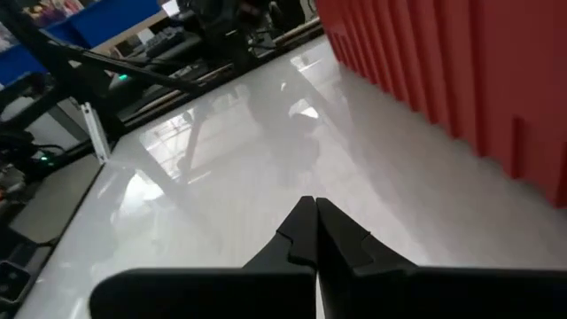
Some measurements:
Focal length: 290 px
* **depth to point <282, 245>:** 6.8 centimetres.
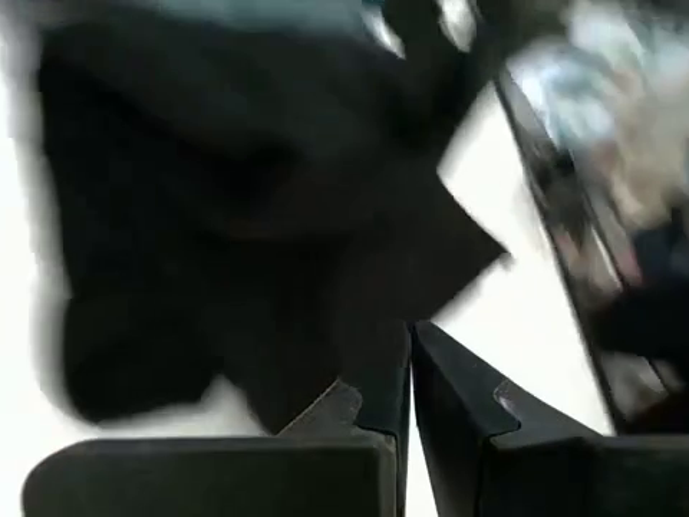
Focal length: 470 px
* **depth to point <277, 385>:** 24.3 centimetres.
